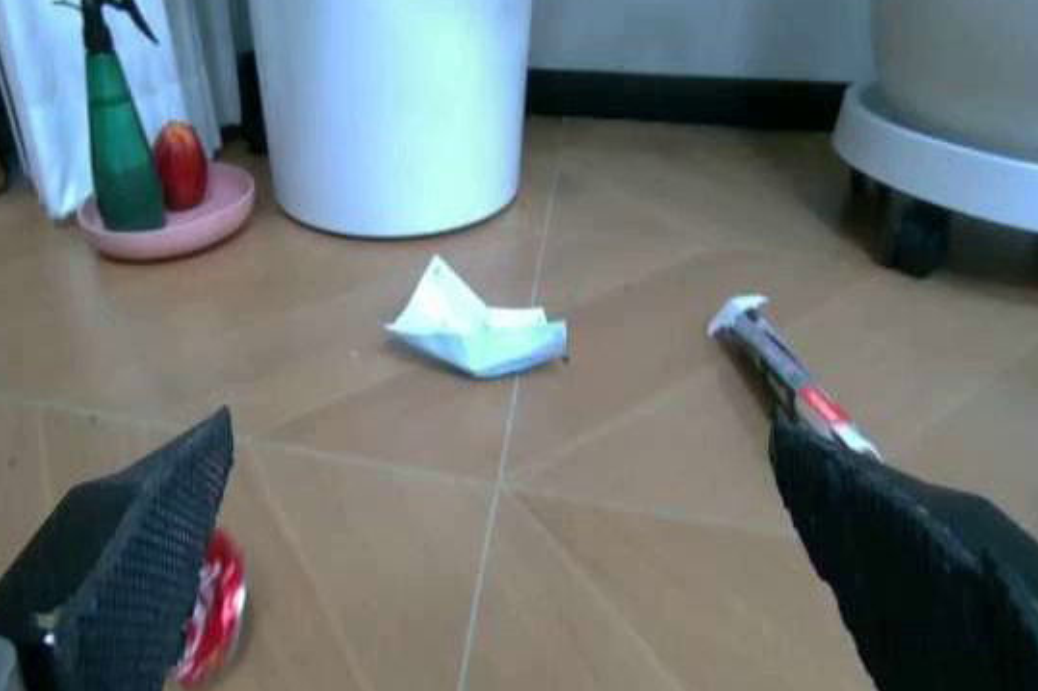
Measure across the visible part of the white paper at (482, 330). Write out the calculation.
Real span: about 13.4 cm
Edges: (413, 295), (542, 361)
Span in pixels = sqrt((542 - 413)^2 + (361 - 295)^2) = 145 px
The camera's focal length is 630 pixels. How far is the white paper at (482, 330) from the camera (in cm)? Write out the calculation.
Depth = focal length * real span / span in pixels = 630 * 13.4 / 145 = 58.2 cm
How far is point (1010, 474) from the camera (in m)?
0.486
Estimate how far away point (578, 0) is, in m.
1.076
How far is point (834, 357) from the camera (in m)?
0.598
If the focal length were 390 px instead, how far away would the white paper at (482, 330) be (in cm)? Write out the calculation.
Depth = focal length * real span / span in pixels = 390 * 13.4 / 145 = 36.0 cm
